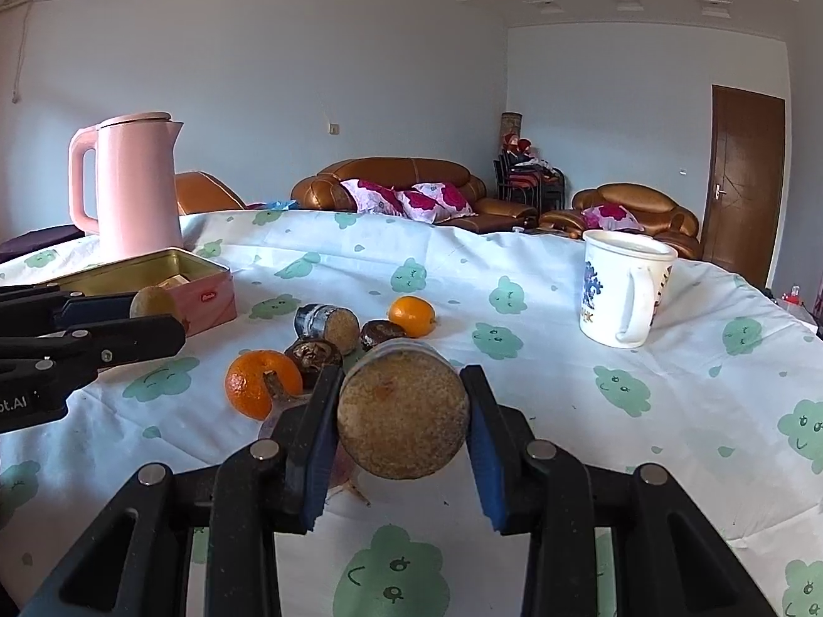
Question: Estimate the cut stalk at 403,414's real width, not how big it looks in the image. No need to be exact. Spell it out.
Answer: Four centimetres

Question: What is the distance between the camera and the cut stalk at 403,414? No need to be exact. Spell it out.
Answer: Ten centimetres

